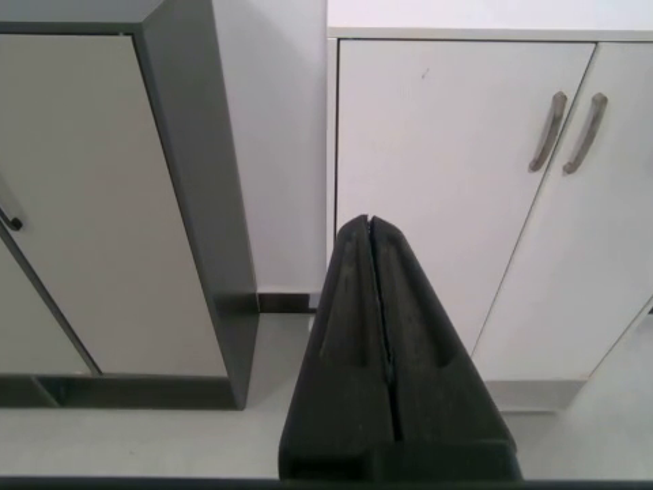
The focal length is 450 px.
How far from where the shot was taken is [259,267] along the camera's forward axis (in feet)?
3.436

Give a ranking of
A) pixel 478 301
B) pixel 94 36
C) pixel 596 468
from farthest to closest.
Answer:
pixel 596 468
pixel 478 301
pixel 94 36

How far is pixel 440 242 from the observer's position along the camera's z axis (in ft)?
1.961

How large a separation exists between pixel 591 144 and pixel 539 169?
56mm

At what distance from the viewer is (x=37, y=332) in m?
0.758

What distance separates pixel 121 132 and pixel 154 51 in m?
0.095

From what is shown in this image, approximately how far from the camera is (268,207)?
0.924m

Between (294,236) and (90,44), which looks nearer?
(90,44)

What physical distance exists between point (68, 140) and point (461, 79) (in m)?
0.421

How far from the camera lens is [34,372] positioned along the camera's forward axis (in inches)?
33.49

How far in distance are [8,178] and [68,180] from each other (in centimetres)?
7.2

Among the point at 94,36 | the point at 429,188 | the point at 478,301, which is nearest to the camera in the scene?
the point at 94,36

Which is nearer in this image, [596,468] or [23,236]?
[23,236]

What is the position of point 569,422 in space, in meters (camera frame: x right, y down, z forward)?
(0.516, 0.378, 0.941)

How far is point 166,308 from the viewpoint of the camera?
0.700 meters

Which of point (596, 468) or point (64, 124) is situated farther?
point (596, 468)

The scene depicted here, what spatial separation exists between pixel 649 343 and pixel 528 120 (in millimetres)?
905

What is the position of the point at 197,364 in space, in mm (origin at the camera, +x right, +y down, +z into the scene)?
(-234, 217, 816)

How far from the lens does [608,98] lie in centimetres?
45.1

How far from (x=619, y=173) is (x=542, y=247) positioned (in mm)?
130

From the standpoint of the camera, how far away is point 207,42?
2.049 feet

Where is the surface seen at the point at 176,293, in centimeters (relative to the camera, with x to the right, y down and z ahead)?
(-22.6, 7.3, 67.4)

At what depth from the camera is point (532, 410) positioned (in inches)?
37.64
